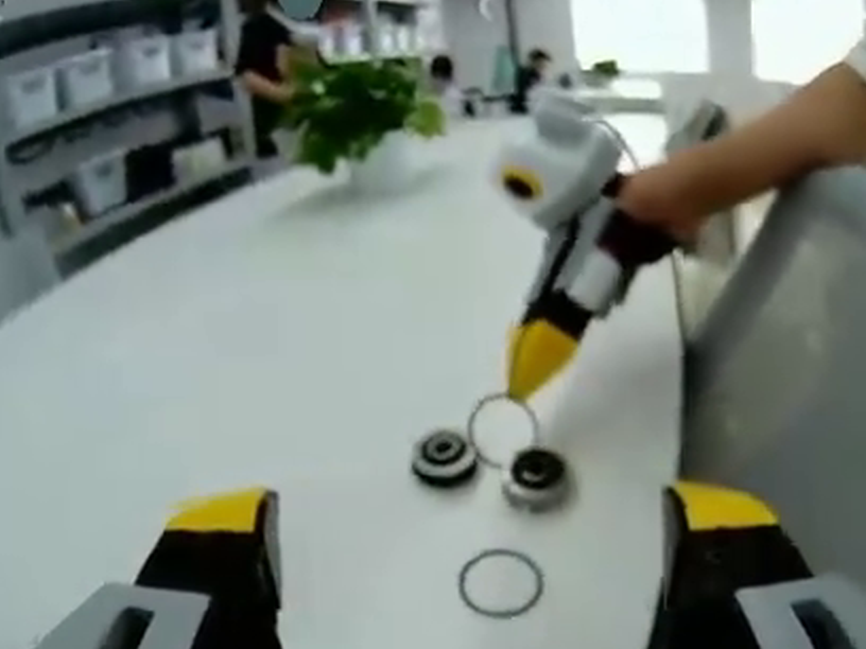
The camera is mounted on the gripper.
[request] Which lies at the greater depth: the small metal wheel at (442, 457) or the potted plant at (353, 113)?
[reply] potted plant
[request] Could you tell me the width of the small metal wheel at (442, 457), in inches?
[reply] 1.6
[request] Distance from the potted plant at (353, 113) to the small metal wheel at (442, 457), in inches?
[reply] 28.8
